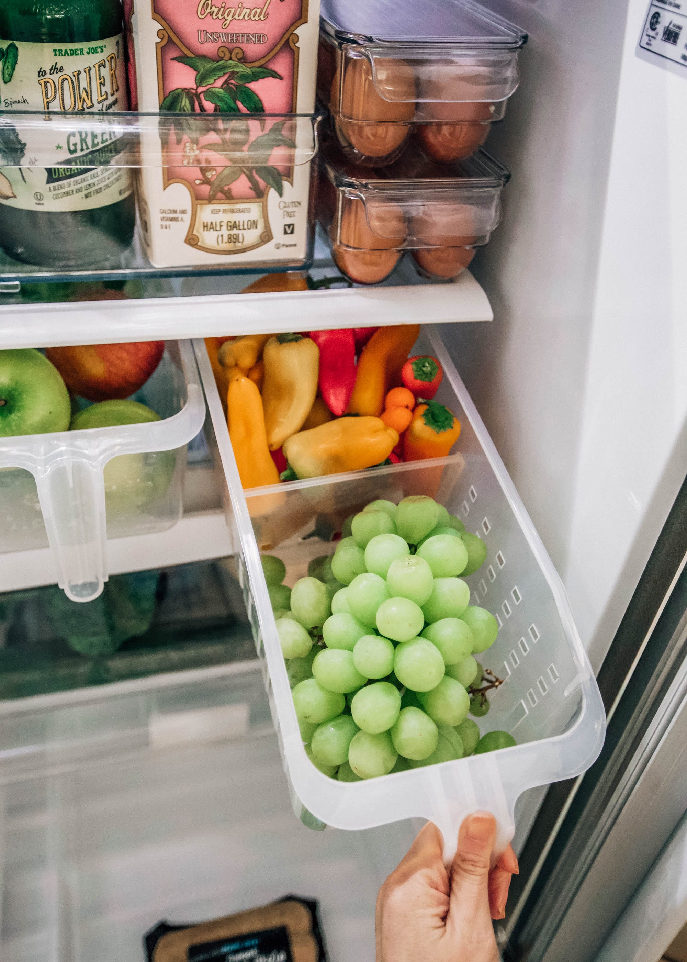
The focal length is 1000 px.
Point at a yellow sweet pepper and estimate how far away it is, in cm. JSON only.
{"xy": [289, 385], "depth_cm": 65.5}
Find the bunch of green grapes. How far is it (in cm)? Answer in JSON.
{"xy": [388, 644], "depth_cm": 55.4}
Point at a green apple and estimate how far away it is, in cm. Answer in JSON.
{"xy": [129, 468], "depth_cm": 61.5}
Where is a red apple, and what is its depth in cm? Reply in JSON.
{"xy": [107, 367], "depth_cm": 64.5}
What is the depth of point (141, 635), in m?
0.767
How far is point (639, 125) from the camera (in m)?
0.501
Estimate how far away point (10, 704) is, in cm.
71.3
